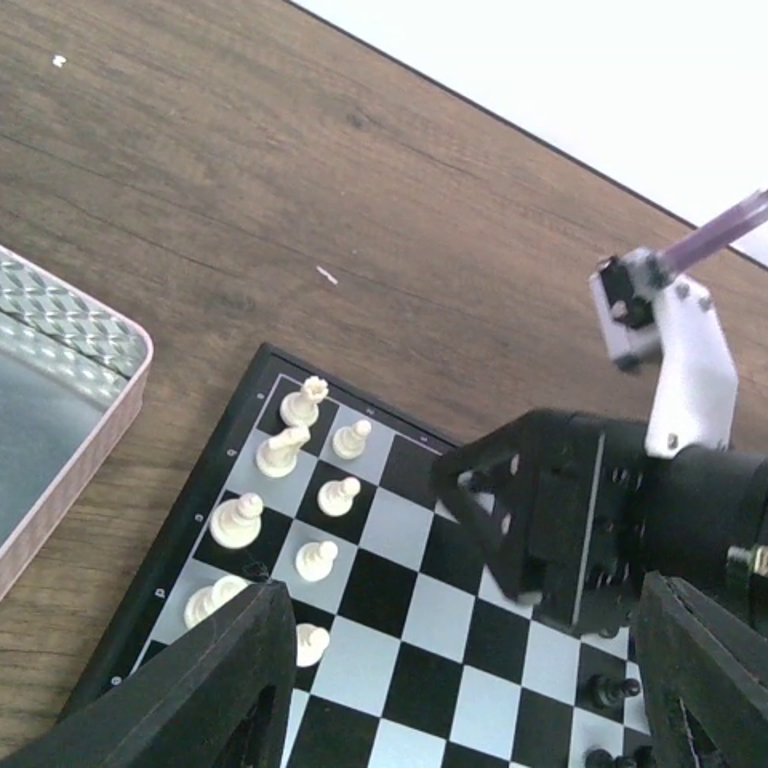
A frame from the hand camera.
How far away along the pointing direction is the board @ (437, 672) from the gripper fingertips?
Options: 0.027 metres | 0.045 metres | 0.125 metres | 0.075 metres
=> 0.125 metres
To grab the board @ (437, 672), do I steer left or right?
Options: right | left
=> left
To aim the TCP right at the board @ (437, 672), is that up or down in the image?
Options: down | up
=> down
